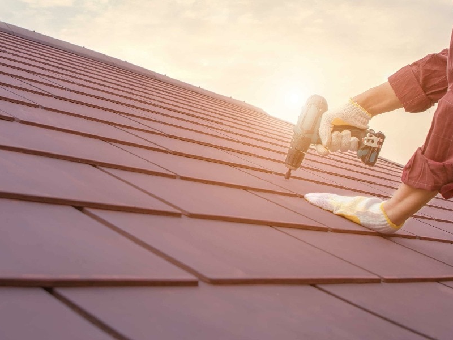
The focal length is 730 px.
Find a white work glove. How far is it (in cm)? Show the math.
Position in the image: (357, 211)
Edges: (303, 195), (401, 226)
Size in the image = √((401 - 303)² + (226 - 195)²) = 103 px
Actual size ≈ 18.0 cm
Distance = focal length × actual size / size in the image = 730 × 18.0 / 103 = 127.6 cm
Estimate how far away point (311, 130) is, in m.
1.469
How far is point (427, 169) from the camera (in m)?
1.172
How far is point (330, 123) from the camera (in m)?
1.455
